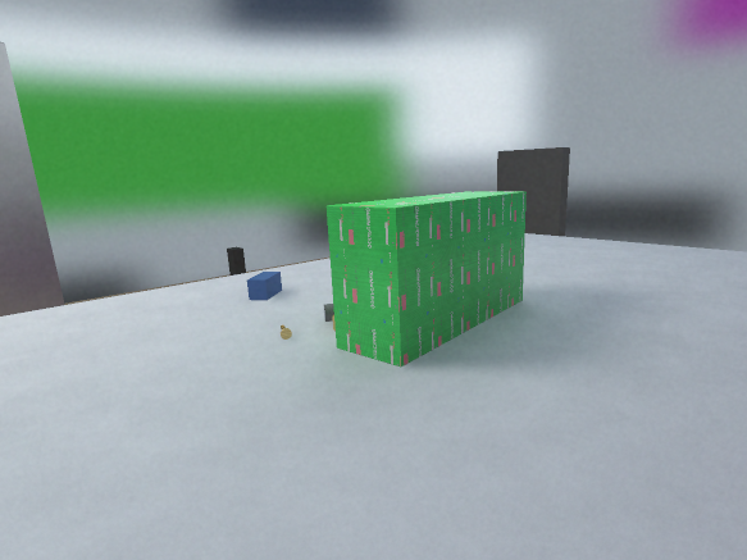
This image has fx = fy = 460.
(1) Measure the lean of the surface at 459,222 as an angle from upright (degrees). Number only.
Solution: 0
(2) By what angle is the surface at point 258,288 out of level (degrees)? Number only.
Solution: 90
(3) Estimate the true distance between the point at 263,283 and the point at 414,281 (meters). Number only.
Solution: 0.314
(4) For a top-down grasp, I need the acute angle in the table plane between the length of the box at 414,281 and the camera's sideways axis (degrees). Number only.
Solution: 48
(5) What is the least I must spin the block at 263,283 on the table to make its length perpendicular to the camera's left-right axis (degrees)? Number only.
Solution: 11
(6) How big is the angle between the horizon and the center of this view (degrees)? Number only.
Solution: 13
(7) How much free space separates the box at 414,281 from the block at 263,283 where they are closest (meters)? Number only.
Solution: 0.219
